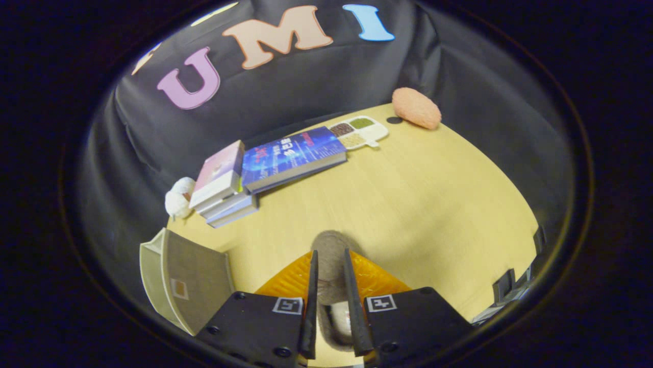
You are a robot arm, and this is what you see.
depth of point 248,151	47 cm
point 314,302 distance from point 299,267	4 cm
point 437,135 z distance from camera	41 cm
point 230,128 to point 437,135 dist	81 cm
